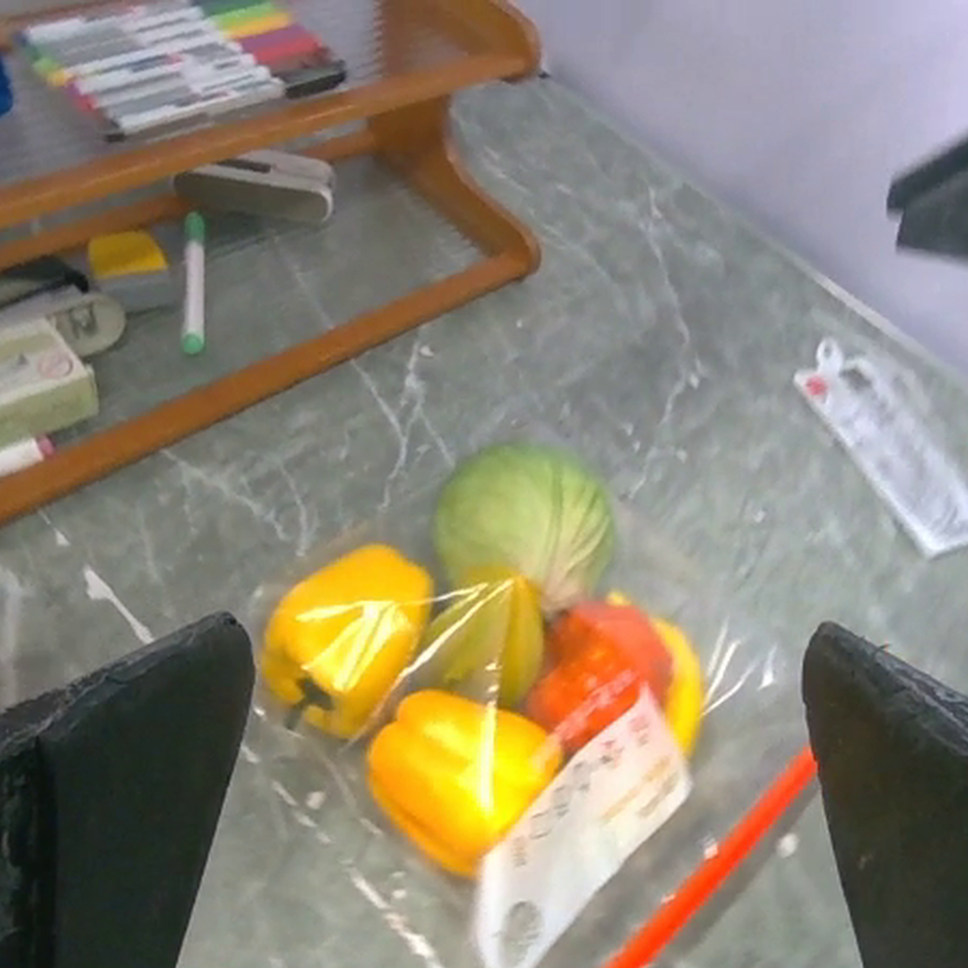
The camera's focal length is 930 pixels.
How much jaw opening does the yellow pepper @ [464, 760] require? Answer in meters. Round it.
Looks like 0.07 meters.

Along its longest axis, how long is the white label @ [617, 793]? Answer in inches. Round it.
My estimate is 5 inches.

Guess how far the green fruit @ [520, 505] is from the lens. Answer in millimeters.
The depth is 469 millimeters.

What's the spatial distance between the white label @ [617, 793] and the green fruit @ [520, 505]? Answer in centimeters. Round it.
15 centimeters or so.

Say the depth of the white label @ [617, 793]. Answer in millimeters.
Its depth is about 422 millimeters.

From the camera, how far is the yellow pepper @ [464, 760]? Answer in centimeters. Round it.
Somewhere near 40 centimeters.

